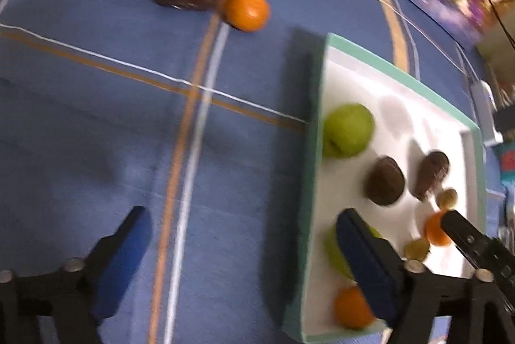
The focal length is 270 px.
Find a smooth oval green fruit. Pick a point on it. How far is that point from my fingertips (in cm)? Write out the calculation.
Where the fingertips would meet: at (240, 204), depth ≈ 13.1 cm
Smooth oval green fruit: at (348, 127), depth ≈ 16.9 cm
Ahead = object depth - fingertip depth = 16.9 - 13.1 = 3.8 cm
Right of the fingertips ≈ 7.1 cm
Down from the fingertips ≈ -3.9 cm
Distance = √(ahead² + right² + down²) = √(3.8² + 7.1² + (-3.9)²) = 8.9 cm
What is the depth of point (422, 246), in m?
0.183
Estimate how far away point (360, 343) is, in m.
0.161
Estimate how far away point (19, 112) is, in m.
0.132
